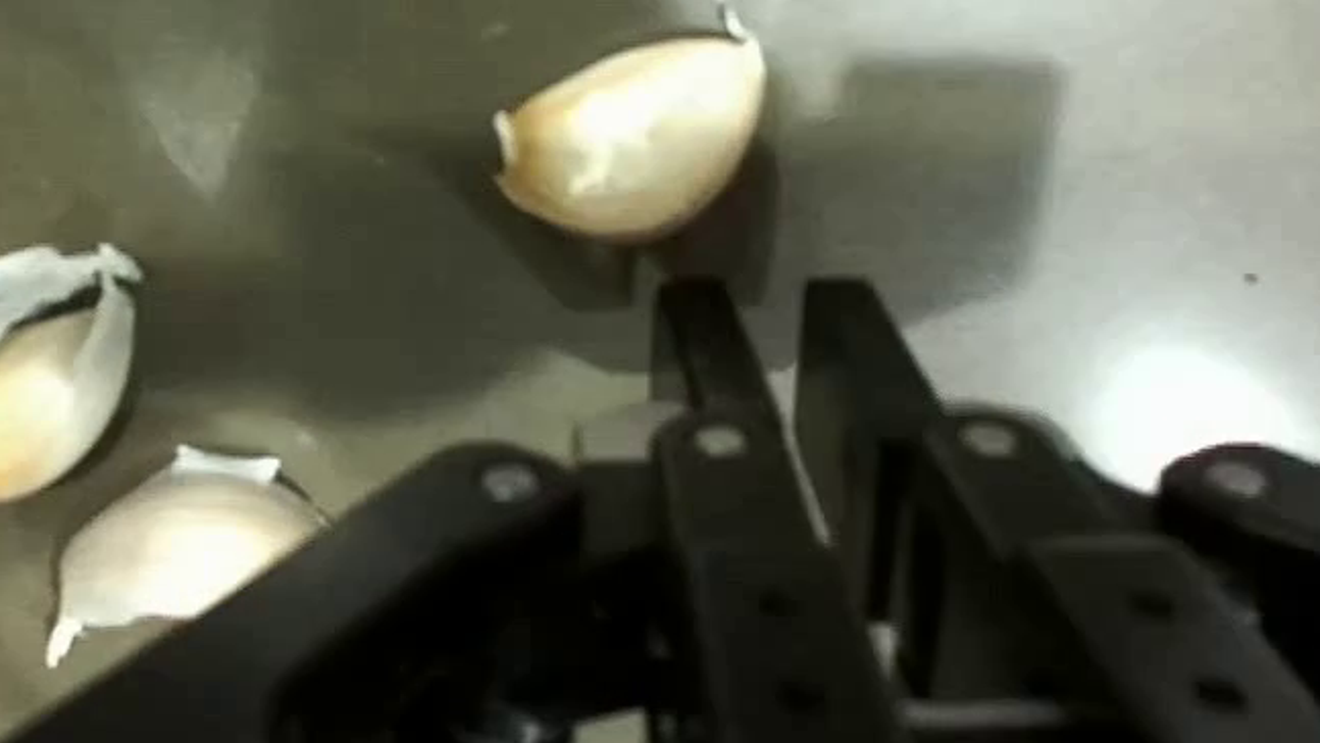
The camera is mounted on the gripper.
Does the clove at (x=635, y=143) fit in 2 in of space side to side? Answer: yes
Depth of the clove at (x=635, y=143) from the viewer? No need to be exact. Answer: 6 in
